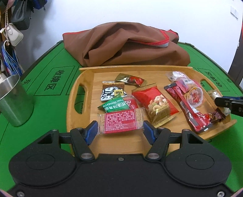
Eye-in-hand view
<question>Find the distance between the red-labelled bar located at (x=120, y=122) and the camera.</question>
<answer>15.6 cm</answer>
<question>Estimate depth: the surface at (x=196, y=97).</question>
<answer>21.1 cm</answer>
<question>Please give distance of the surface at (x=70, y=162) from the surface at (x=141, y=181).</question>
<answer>3.9 cm</answer>
